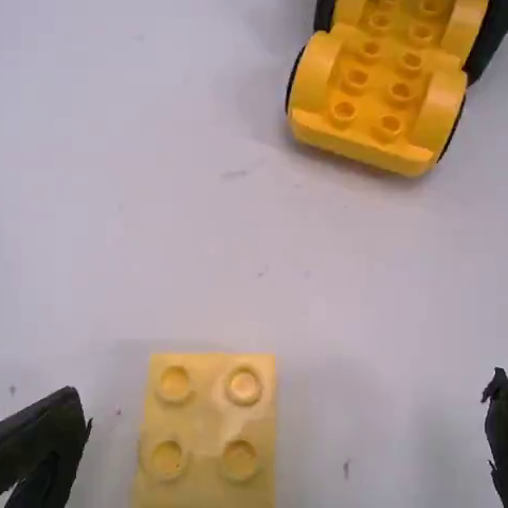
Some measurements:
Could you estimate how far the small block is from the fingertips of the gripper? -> 0.8 inches
